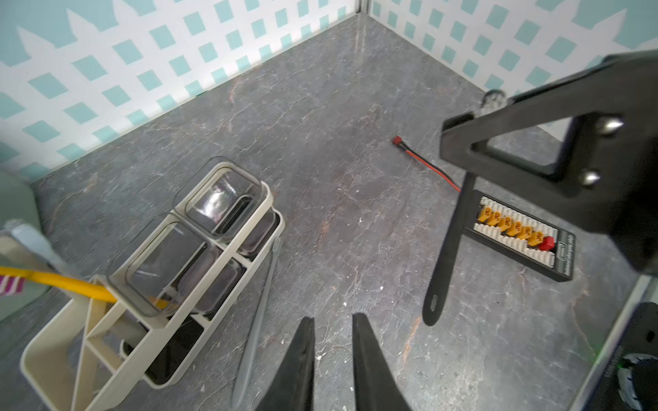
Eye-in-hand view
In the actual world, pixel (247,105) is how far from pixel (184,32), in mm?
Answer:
Estimated: 158 mm.
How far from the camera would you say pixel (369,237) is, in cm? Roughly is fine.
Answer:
Depth: 34 cm.
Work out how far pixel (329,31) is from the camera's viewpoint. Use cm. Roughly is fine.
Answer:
It's about 57 cm away.
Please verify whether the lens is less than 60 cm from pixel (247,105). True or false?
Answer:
True.
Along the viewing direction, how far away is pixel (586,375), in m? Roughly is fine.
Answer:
Around 0.27 m.
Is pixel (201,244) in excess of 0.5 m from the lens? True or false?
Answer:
False.
